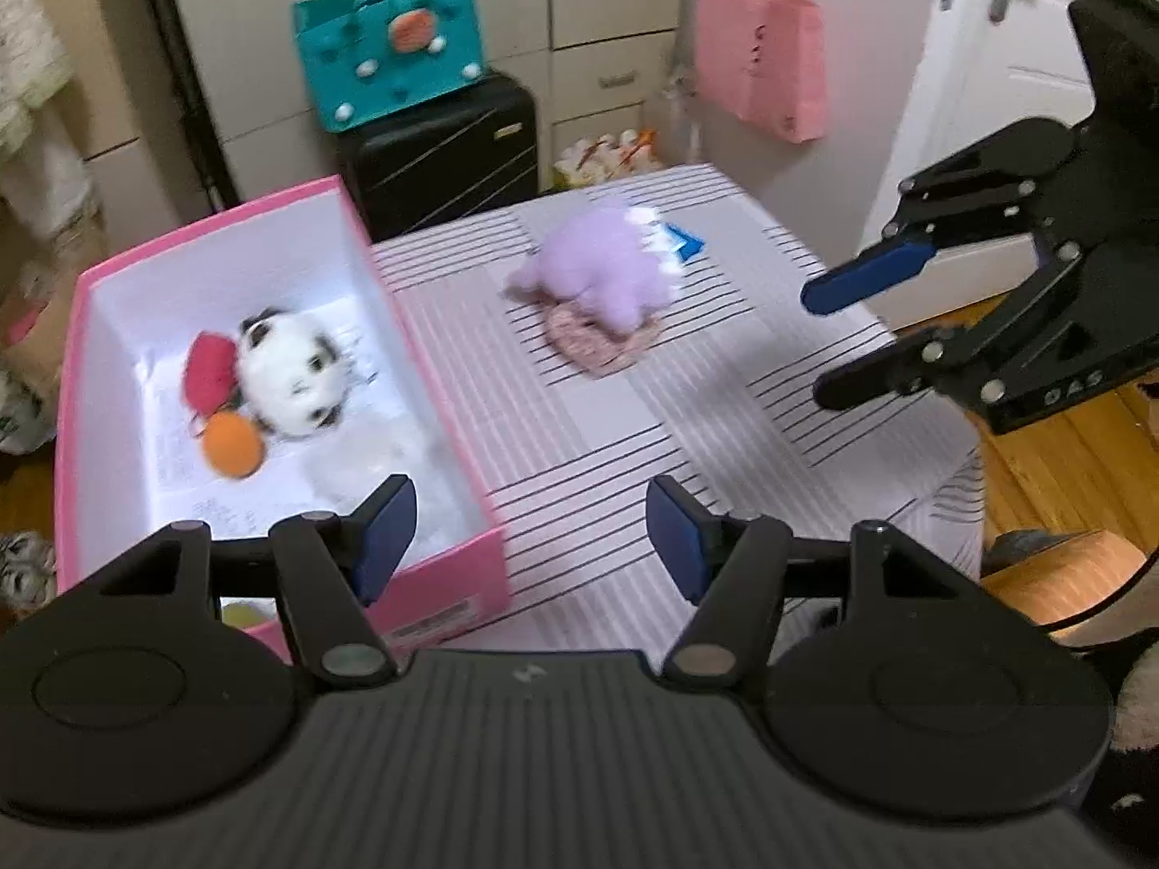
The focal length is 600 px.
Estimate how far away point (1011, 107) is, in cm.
80.6
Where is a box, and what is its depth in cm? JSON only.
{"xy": [133, 473], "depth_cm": 32.6}
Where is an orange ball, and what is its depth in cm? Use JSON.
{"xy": [231, 440], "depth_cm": 33.7}
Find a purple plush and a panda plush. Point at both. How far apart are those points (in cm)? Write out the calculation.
Purple plush: pixel (591, 263), depth ≈ 38.8 cm
Panda plush: pixel (293, 376), depth ≈ 33.5 cm
Difference across the image ≈ 19.3 cm
Depth difference = 38.8 - 33.5 = 5.3 cm
Total distance = √(difference across the image² + depth difference²) = √(19.3² + 5.3²) = 20.0 cm
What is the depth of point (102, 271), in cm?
34.1
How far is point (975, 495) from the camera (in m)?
0.330
